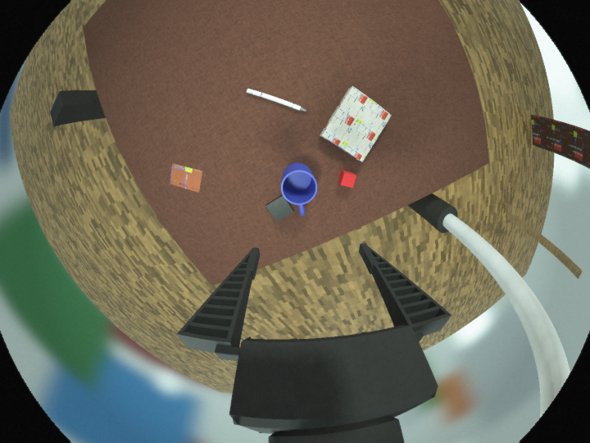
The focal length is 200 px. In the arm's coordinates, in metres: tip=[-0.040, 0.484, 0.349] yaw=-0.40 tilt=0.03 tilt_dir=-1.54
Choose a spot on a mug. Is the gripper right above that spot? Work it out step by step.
Mug: at (298, 185)
Going straight down, the gripper lands at: (298, 181)
Offset right in the picture: about 0.000 m
Offset up in the picture: about -0.011 m
Picture right, in the arm's axes = (cos(yaw), sin(yaw)) = (cos(-0.40), sin(-0.40)) = (0.921, -0.389)
Picture up, in the arm's axes = (-sin(yaw), cos(yaw)) = (0.389, 0.921)
Move = offset right * picture right + offset up * picture up = 0.000 * (0.921, -0.389) + (-0.011) * (0.389, 0.921) = (-0.004, -0.010) m
Goal = tip + move = (-0.040, 0.484) + (-0.004, -0.010) = (-0.044, 0.474) m
Length of the move = sqrt((-0.004)^2 + (-0.010)^2) = 0.011 m
Lined up (within 0.02 m)? 0.011 < 0.02, so yes
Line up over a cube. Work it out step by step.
Cube: at (347, 179)
Going straight down, the gripper lands at: (298, 181)
Offset right in the picture: about 0.102 m
Offset up in the picture: about 0.010 m
Picture right, in the arm's axes = (cos(yaw), sin(yaw)) = (cos(-0.40), sin(-0.40)) = (0.921, -0.389)
Picture up, in the arm's axes = (-sin(yaw), cos(yaw)) = (0.389, 0.921)
Move = offset right * picture right + offset up * picture up = 0.102 * (0.921, -0.389) + 0.010 * (0.389, 0.921) = (0.098, -0.030) m
Goal = tip + move = (-0.040, 0.484) + (0.098, -0.030) = (0.058, 0.454) m
Length of the move = sqrt(0.098^2 + (-0.030)^2) = 0.102 m
Lined up already (within 0.02 m)? 0.102 >= 0.02, so no
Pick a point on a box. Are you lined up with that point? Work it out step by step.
Box: at (356, 124)
Going straight down, the gripper lands at: (298, 181)
Offset right in the picture: about 0.118 m
Offset up in the picture: about 0.127 m
Picture right, in the arm's axes = (cos(yaw), sin(yaw)) = (cos(-0.40), sin(-0.40)) = (0.921, -0.389)
Picture up, in the arm's axes = (-sin(yaw), cos(yaw)) = (0.389, 0.921)
Move = offset right * picture right + offset up * picture up = 0.118 * (0.921, -0.389) + 0.127 * (0.389, 0.921) = (0.158, 0.071) m
Goal = tip + move = (-0.040, 0.484) + (0.158, 0.071) = (0.118, 0.555) m
Length of the move = sqrt(0.158^2 + 0.071^2) = 0.173 m
Lined up (within 0.02 m)? 0.173 >= 0.02, so no
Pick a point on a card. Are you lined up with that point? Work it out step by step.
Card: at (186, 177)
Going straight down, the gripper lands at: (298, 181)
Offset right in the picture: about -0.265 m
Offset up in the picture: about 0.027 m
Picture right, in the arm's axes = (cos(yaw), sin(yaw)) = (cos(-0.40), sin(-0.40)) = (0.921, -0.389)
Picture up, in the arm's axes = (-sin(yaw), cos(yaw)) = (0.389, 0.921)
Move = offset right * picture right + offset up * picture up = -0.265 * (0.921, -0.389) + 0.027 * (0.389, 0.921) = (-0.234, 0.128) m
Goal = tip + move = (-0.040, 0.484) + (-0.234, 0.128) = (-0.274, 0.612) m
Length of the move = sqrt((-0.234)^2 + 0.128^2) = 0.267 m
Lined up (within 0.02 m)? 0.267 >= 0.02, so no
